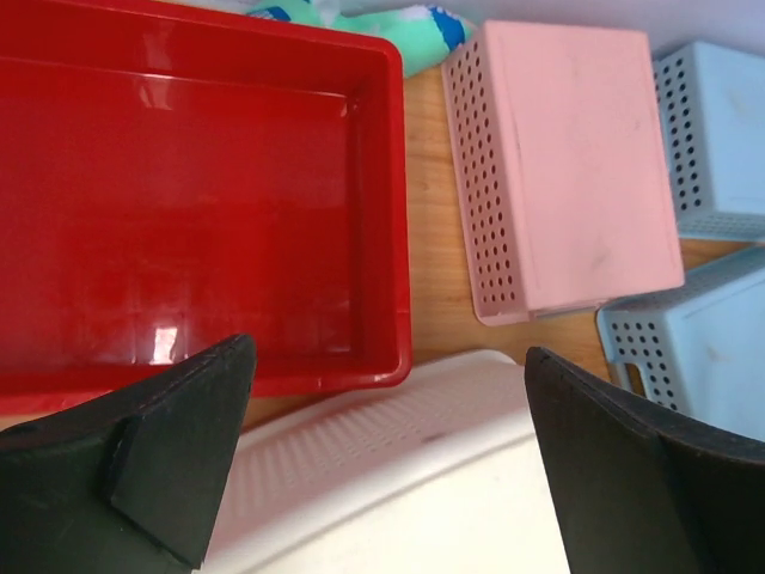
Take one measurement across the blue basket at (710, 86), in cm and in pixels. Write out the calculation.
Actual size ~ 21.9 cm
Opposite edges: (709, 44), (709, 238)
Size in pixels = 238 - 44 = 194 px
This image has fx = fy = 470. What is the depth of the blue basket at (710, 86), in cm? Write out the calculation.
Depth = focal length * actual size / size in pixels = 470 * 21.9 / 194 = 53.1 cm
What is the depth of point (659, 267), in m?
0.462
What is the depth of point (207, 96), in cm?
42.0
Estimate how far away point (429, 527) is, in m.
0.259
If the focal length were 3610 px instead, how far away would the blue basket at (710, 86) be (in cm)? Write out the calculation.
Depth = focal length * actual size / size in pixels = 3610 * 21.9 / 194 = 407.5 cm
